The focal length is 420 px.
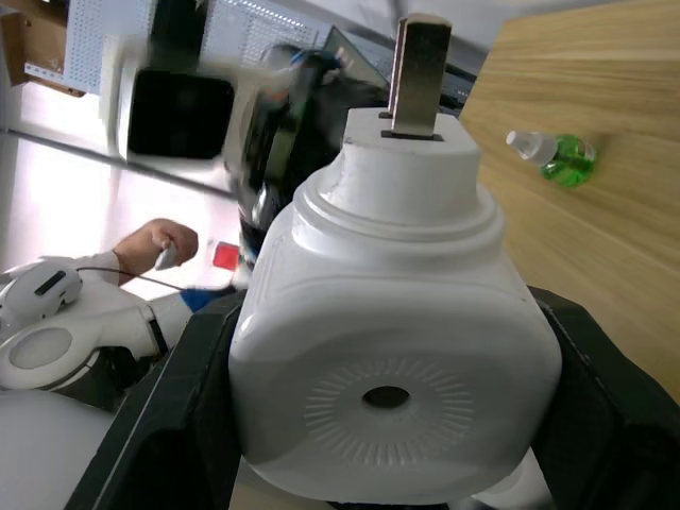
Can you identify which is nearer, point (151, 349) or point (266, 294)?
point (266, 294)

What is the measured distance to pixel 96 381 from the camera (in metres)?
0.297

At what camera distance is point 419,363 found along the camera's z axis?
2.66 inches

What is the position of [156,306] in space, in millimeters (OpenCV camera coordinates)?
(-152, 43, 339)

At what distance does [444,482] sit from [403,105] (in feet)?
0.239

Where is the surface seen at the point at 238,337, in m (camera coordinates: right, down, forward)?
(-0.017, 0.013, 0.067)

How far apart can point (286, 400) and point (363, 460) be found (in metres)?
0.023

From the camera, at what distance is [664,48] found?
33.9 cm

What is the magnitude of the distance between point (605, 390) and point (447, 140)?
0.045m

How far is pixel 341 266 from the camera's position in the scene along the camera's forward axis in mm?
66

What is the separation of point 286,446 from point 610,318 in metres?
0.323

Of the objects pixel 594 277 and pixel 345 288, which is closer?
pixel 345 288

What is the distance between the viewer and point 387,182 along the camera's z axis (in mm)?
64

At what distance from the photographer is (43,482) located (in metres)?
0.208

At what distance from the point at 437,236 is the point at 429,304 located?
0.42 inches

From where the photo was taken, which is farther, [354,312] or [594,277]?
[594,277]

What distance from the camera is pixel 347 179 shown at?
0.223ft

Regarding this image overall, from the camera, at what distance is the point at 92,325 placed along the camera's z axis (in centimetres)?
30.9

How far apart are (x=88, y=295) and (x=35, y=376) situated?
8.5cm

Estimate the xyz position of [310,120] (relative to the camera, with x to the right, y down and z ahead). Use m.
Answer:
(-0.012, -0.054, 0.168)

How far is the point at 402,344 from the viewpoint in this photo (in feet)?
0.215
